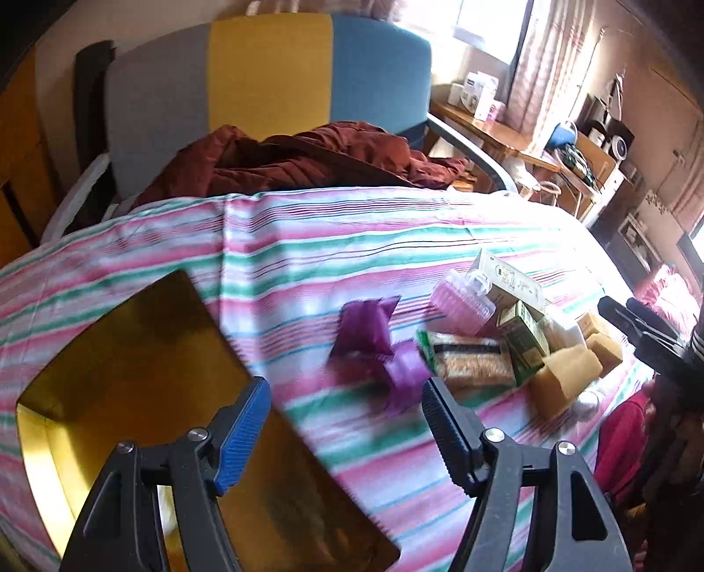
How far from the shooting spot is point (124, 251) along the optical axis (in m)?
0.27

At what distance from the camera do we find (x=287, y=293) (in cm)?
26.3

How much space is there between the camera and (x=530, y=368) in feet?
0.80

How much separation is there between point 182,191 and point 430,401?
19.29 inches

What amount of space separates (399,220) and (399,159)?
0.22 meters

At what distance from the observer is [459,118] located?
832 mm

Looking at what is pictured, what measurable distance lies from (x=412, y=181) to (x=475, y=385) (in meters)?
0.40

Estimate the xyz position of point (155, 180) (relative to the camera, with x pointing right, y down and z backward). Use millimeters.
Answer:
(-367, -247, -385)

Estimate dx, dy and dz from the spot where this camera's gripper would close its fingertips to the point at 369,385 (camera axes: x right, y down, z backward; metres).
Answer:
(0.020, 0.030, -0.091)

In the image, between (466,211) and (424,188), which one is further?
(424,188)

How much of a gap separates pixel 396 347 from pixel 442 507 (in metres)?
0.14

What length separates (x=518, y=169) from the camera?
2.803 feet

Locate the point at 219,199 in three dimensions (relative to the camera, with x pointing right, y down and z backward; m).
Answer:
(-0.181, -0.155, -0.336)

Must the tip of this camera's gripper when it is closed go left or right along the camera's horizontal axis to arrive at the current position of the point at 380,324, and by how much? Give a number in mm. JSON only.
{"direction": "right", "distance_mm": 28}

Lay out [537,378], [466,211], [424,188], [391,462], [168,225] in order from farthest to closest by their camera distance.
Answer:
[424,188] → [466,211] → [168,225] → [537,378] → [391,462]

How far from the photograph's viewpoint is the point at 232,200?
0.34m

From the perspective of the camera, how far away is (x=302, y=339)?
0.23 metres

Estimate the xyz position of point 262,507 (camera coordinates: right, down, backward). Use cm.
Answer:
(-6.2, 15.0, -15.6)

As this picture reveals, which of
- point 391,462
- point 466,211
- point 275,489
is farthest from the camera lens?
point 466,211

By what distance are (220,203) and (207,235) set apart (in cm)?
6.6

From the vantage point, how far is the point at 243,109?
1.965 feet

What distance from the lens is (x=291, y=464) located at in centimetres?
17.9

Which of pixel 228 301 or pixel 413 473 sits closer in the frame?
pixel 413 473

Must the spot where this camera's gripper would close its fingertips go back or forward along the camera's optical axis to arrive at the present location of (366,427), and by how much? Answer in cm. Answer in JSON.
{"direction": "forward", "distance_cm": 7.1}

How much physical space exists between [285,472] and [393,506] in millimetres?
87

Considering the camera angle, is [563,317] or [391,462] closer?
[391,462]

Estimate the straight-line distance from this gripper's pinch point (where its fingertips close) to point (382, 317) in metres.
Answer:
0.10
